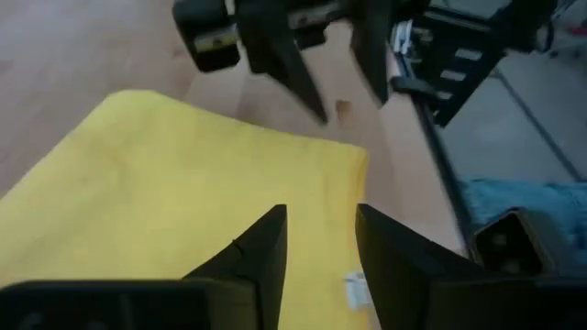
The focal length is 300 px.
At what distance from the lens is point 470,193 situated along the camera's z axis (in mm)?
254

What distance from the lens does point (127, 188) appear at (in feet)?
0.635

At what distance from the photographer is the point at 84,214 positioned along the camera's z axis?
177 mm

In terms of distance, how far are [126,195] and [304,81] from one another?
0.441 feet

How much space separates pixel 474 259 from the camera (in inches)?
8.13

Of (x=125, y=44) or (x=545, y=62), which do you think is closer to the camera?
(x=125, y=44)

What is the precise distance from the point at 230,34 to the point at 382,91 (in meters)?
0.109

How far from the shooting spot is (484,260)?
19.7 centimetres

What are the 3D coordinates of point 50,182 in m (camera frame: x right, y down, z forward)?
(-0.154, 0.010, 0.185)

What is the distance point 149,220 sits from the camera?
0.599 feet

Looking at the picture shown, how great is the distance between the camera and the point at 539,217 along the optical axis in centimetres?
18.0

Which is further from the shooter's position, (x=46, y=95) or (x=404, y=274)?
(x=46, y=95)

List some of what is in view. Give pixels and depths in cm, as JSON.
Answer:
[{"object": "cloth", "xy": [183, 183], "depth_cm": 20.4}]

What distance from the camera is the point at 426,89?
1.128ft

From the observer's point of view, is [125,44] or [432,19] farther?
[432,19]

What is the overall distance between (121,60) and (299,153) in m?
0.192

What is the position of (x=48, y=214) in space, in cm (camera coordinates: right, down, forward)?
(-14.5, 2.7, 17.2)

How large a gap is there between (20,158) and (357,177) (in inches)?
9.24
